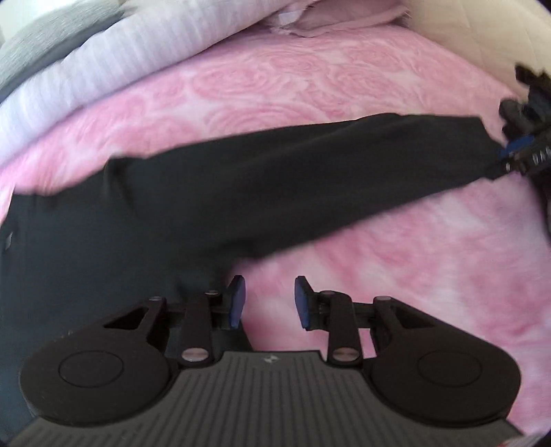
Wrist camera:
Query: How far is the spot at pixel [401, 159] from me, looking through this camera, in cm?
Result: 21.2cm.
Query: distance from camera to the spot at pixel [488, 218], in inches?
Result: 7.2in.
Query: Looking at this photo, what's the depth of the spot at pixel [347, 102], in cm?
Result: 26.6cm.
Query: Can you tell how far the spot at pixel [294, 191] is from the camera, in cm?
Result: 19.5cm.
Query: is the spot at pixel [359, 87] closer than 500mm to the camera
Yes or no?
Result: Yes.
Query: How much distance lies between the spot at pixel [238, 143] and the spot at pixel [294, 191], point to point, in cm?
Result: 7.0cm.
